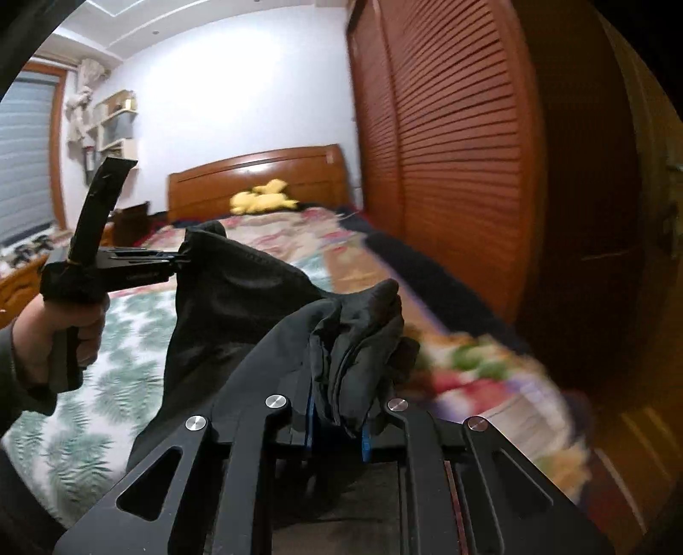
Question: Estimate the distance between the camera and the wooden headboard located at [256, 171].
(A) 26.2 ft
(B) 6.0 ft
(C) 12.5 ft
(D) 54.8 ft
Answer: (B) 6.0 ft

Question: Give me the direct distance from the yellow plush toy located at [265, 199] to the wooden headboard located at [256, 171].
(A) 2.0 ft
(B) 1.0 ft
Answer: (B) 1.0 ft

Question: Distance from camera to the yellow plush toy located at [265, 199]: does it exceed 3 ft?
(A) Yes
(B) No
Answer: (A) Yes

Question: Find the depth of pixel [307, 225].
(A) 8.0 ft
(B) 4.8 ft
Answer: (B) 4.8 ft

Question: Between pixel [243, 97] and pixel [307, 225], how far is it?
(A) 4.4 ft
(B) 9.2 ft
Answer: (A) 4.4 ft

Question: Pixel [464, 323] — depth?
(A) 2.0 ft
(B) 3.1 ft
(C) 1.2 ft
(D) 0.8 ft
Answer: (C) 1.2 ft

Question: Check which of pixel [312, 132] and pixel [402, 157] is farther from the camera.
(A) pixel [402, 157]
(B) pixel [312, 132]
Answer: (B) pixel [312, 132]

